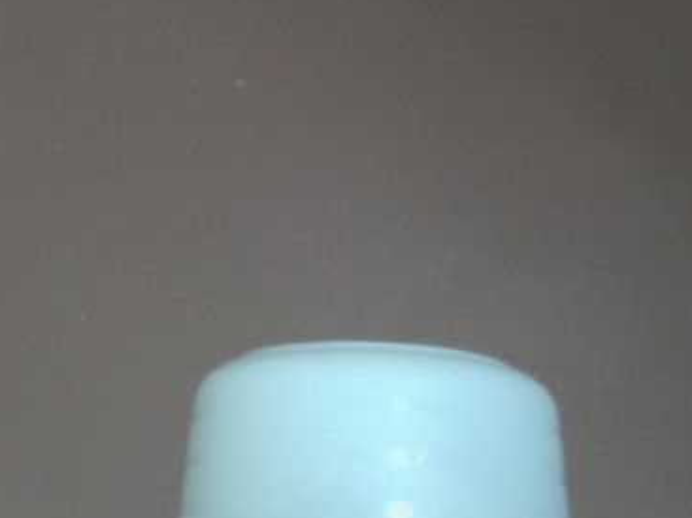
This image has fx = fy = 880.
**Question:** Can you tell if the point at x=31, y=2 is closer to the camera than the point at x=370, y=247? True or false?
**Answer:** true

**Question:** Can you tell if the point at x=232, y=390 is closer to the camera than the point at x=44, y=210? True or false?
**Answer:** true

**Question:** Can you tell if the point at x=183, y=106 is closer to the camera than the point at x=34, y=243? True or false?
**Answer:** true

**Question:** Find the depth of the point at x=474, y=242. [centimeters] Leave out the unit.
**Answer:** 24.0

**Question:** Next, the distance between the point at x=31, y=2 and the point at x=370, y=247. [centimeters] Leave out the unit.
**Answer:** 11.0

